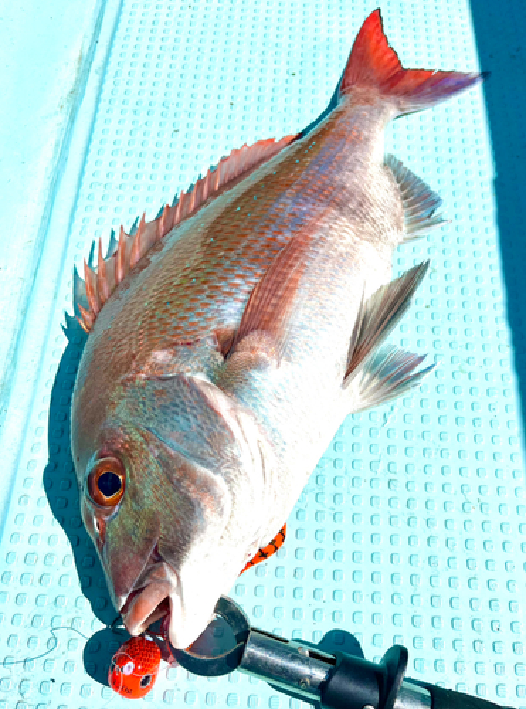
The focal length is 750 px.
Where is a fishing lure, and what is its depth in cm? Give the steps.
Position in the image: (148, 652)
Edges: (112, 688), (285, 531)
Apparent span = √((285 - 112)² + (688 - 531)²) = 234 px
Actual span ≈ 12.0 cm
Distance = focal length · actual span / apparent span = 750 · 12.0 / 234 = 38.5 cm
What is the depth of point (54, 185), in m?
0.532
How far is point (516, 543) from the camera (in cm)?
43.6
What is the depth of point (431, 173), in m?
0.530
